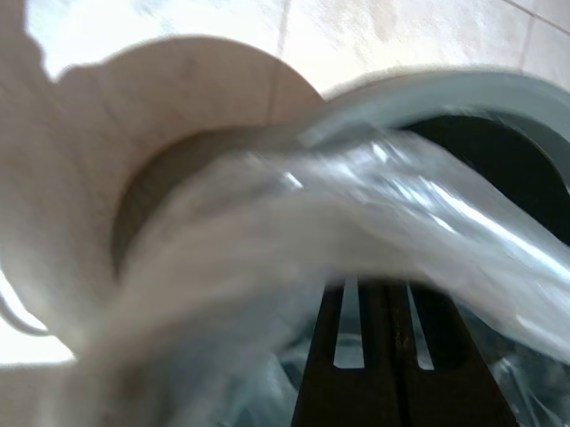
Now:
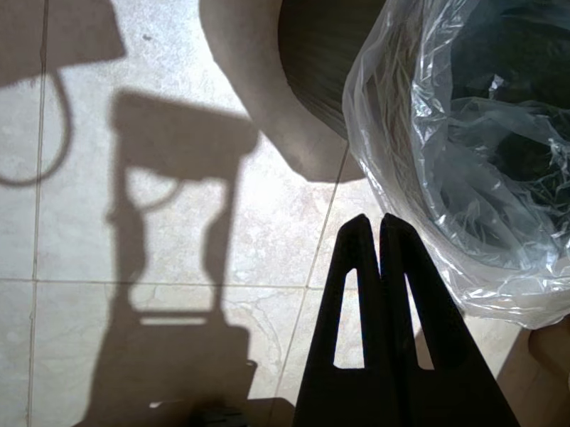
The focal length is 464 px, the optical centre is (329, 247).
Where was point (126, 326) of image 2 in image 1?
out of view
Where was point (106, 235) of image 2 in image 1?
out of view
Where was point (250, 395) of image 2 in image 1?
out of view
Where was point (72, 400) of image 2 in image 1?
out of view
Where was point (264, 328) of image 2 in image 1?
out of view
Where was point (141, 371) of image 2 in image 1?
out of view
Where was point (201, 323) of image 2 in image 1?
out of view
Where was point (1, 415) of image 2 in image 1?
out of view
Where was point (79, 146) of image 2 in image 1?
out of view
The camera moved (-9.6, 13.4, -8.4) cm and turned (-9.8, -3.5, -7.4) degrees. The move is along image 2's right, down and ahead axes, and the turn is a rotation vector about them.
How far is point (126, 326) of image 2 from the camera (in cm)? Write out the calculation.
In image 1: out of view, so can't triangulate
Estimated depth ≈ 53.8 cm
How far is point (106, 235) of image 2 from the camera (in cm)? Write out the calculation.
In image 1: out of view, so can't triangulate
Estimated depth ≈ 48.3 cm
